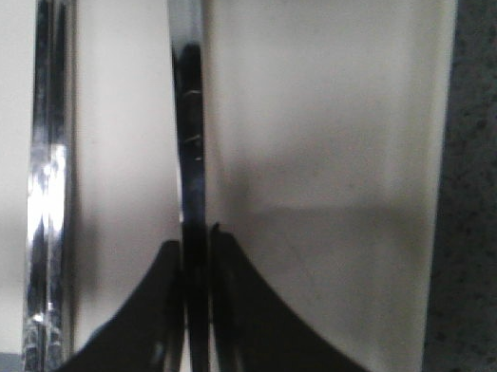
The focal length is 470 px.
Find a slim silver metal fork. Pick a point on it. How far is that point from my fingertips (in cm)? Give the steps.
Where the fingertips would meet: at (201, 272), depth ≈ 11.7 cm
Slim silver metal fork: at (46, 347), depth ≈ 13.1 cm
Ahead = object depth - fingertip depth = 13.1 - 11.7 = 1.4 cm
Right of the fingertips ≈ -4.3 cm
Down from the fingertips ≈ 2.4 cm
Total distance = √(ahead² + right² + down²) = √(1.4² + (-4.3)² + 2.4²) = 5.1 cm
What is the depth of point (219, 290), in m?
0.104
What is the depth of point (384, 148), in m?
0.119
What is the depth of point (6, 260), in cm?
13.0
